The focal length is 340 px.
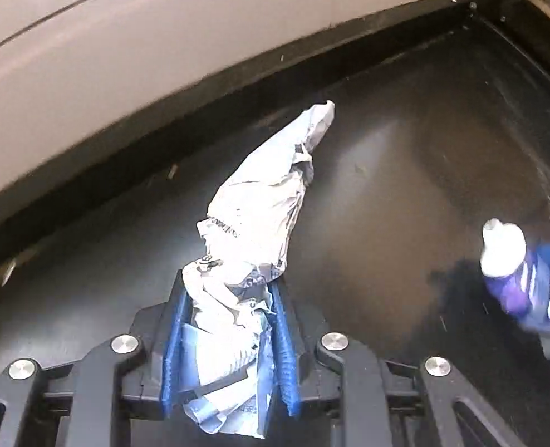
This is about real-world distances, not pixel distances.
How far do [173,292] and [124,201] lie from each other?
101mm

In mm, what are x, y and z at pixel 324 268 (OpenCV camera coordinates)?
(26, 23, 172)

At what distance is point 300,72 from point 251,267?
14.3cm

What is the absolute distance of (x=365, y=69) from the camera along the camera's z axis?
23.6 centimetres

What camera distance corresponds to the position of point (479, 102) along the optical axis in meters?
0.240

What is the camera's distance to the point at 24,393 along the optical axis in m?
0.052

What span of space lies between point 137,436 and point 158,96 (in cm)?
17.0

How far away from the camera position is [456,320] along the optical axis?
165 mm

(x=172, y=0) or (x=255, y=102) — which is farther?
(x=255, y=102)

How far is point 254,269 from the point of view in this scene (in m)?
0.099

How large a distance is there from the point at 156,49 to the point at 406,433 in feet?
0.551

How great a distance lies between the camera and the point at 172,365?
7.7 cm

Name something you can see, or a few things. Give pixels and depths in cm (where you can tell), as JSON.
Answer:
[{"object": "crumpled grey-blue paper wrapper", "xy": [258, 223], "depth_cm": 10.5}, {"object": "tube", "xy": [541, 290]}, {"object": "pale wall", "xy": [57, 28], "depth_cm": 9.4}]

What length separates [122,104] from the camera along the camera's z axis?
0.480ft

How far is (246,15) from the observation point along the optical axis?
0.492 ft

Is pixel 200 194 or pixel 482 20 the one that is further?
pixel 482 20

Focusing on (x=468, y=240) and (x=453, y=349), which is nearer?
(x=453, y=349)

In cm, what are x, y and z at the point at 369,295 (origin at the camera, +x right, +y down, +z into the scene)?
(4.9, 3.7, 16.8)
